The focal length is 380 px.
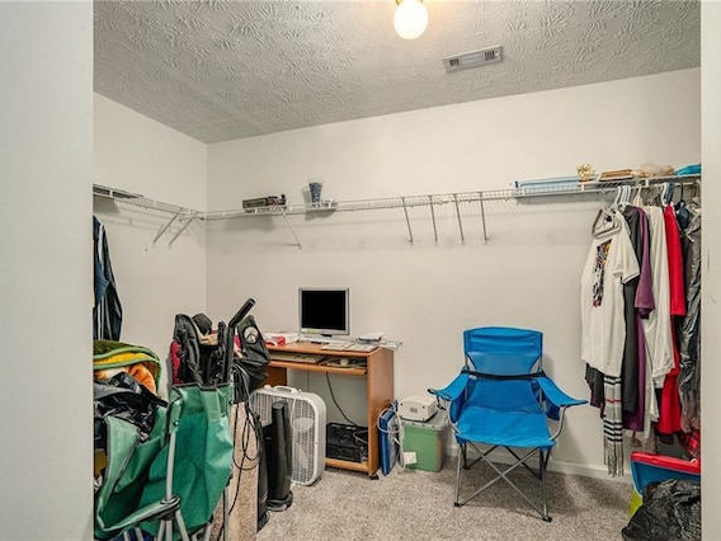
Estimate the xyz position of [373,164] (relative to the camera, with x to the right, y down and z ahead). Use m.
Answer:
(0.11, -0.85, 3.00)

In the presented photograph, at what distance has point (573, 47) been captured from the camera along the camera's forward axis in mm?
2059

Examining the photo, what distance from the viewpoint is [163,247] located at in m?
3.18

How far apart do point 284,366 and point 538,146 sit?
235 cm

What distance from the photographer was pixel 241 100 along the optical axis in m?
2.72

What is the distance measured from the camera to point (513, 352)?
2.48 m

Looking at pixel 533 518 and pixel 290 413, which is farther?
pixel 290 413

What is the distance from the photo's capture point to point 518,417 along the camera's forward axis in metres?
2.31

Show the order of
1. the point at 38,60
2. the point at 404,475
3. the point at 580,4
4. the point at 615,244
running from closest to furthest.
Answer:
the point at 38,60, the point at 580,4, the point at 615,244, the point at 404,475

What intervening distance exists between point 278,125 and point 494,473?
3083 mm

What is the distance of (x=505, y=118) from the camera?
264 cm

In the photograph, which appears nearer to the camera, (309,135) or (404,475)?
(404,475)

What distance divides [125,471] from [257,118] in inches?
103

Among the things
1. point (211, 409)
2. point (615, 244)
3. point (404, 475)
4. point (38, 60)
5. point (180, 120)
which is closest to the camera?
point (38, 60)

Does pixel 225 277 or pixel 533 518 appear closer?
pixel 533 518

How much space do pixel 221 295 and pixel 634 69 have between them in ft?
11.7

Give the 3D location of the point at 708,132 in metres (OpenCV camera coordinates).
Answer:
(0.77, -0.30, 0.80)

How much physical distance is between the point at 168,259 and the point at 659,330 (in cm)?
347

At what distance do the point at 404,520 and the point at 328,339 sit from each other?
4.29ft

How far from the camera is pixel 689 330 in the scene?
189 cm

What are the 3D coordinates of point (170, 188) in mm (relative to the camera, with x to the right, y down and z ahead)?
(-1602, -693, 3244)

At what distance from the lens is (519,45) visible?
2.05 meters

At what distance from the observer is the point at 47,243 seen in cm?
67
